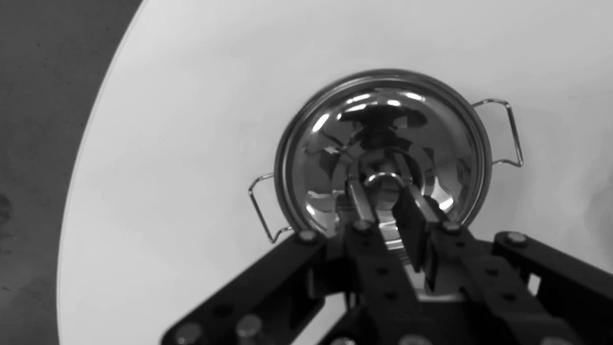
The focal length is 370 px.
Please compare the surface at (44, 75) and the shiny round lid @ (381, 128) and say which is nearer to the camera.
the shiny round lid @ (381, 128)

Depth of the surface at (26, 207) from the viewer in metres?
1.237 m

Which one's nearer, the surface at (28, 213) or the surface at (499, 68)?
the surface at (499, 68)

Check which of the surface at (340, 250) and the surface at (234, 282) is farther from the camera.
the surface at (340, 250)

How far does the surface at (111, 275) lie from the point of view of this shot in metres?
0.257 m

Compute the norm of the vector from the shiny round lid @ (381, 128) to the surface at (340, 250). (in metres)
0.075 m

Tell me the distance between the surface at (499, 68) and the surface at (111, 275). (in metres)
0.273 m

